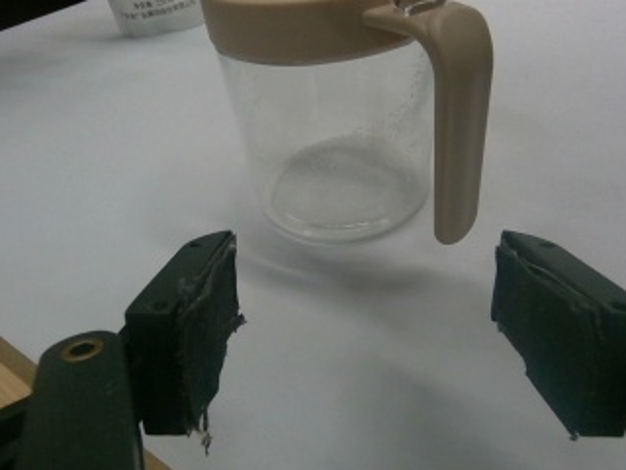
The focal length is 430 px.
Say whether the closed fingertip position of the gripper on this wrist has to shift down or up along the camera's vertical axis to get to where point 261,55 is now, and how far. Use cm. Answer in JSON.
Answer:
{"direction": "up", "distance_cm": 5.7}

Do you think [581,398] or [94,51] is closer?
[581,398]

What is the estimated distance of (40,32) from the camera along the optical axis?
0.440m

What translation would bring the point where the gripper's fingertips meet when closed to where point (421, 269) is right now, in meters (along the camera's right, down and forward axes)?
(0.028, 0.007, 0.048)

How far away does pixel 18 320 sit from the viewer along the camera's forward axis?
0.168 m

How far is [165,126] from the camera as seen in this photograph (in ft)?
0.877

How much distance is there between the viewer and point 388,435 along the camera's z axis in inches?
4.69

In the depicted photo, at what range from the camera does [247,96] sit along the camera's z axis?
0.456 ft

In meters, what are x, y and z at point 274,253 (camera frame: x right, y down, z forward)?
(-0.015, 0.008, 0.176)

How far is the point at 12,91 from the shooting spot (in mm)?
339

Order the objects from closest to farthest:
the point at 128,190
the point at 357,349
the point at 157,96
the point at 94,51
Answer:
the point at 357,349, the point at 128,190, the point at 157,96, the point at 94,51

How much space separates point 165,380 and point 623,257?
0.529 ft

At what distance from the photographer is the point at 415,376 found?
130 millimetres

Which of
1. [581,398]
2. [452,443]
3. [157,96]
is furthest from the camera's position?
[157,96]

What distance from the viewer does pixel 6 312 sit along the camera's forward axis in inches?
6.77

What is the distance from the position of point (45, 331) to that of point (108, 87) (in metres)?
0.224

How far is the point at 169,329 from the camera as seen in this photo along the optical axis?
68 mm

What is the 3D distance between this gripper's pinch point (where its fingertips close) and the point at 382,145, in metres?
0.049

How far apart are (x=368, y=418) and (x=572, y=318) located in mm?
72

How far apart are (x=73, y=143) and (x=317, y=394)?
0.227m

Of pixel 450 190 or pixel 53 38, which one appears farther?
pixel 53 38

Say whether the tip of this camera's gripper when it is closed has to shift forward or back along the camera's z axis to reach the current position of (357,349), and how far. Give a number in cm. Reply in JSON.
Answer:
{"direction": "forward", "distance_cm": 2.8}

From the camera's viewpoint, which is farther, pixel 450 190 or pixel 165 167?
pixel 165 167

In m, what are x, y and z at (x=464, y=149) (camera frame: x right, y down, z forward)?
(0.041, -0.023, 0.112)

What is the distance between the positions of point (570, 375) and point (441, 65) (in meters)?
0.071

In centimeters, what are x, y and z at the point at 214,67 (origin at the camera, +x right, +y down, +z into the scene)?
(-7.5, -12.8, 32.7)

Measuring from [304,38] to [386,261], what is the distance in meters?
0.087
